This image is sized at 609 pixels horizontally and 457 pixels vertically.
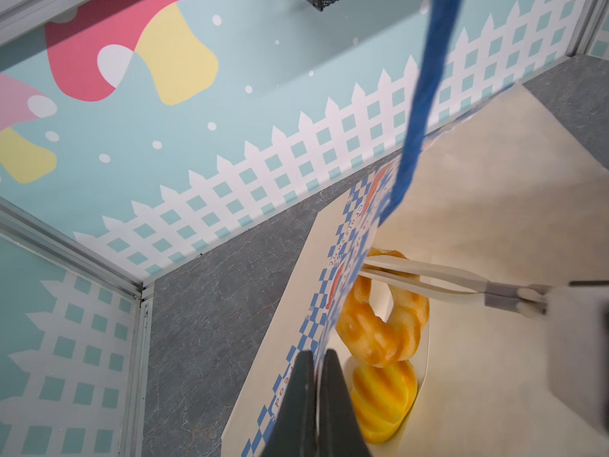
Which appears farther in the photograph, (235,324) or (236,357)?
(235,324)

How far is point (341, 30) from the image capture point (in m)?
0.418

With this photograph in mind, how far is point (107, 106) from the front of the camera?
1.282 ft

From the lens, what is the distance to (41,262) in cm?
46.9

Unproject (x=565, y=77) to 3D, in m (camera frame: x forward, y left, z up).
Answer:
(0.529, -0.582, 0.314)

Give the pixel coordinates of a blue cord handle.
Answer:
(424, 99)

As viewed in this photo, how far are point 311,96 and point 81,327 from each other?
0.578 metres

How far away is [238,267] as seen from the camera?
1.738 ft

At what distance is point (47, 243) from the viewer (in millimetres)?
464

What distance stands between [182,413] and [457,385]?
38.9cm

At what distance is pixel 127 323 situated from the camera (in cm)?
58.1

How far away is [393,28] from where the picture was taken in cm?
44.0

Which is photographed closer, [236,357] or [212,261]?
[236,357]

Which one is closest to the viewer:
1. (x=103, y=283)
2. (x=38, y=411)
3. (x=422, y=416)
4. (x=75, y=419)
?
(x=422, y=416)

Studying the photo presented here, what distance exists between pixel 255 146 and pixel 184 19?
204 millimetres

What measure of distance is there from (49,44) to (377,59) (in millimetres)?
489

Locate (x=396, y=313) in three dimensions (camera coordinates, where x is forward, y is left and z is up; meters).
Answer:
(0.253, -0.092, -0.078)

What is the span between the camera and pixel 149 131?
0.431 meters
